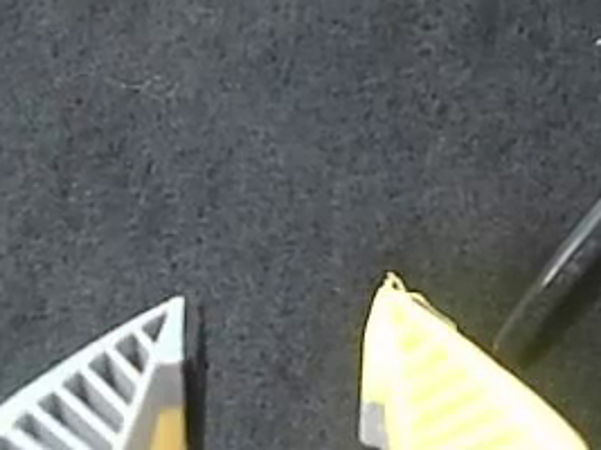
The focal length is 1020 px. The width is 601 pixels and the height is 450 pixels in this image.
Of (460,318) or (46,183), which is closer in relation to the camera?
(460,318)

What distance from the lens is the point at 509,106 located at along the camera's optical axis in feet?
0.489

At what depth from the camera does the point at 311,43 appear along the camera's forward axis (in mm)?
159

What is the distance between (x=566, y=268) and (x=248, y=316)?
0.047m

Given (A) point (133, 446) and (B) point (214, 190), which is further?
(B) point (214, 190)

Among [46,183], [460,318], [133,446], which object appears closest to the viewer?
[133,446]

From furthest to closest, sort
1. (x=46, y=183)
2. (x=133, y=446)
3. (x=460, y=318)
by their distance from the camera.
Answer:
1. (x=46, y=183)
2. (x=460, y=318)
3. (x=133, y=446)

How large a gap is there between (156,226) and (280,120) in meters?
0.026

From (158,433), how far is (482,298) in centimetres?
5.6

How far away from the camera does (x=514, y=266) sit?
0.146m

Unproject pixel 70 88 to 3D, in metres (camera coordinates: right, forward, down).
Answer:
(-0.039, 0.170, -0.023)

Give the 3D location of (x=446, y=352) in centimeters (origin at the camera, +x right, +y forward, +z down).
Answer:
(1.6, 11.8, 1.4)

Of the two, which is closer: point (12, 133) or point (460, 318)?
point (460, 318)

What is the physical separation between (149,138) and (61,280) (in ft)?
0.090

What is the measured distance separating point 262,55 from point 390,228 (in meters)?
0.035

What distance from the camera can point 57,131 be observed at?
0.556 feet

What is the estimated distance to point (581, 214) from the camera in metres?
0.144

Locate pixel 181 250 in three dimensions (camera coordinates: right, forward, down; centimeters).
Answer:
(-1.9, 16.1, 0.4)

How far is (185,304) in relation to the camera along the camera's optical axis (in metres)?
0.123

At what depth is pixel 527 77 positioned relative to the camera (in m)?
0.149

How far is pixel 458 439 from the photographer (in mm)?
105

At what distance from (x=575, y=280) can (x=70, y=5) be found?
0.306 feet

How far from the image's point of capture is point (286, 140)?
0.158m
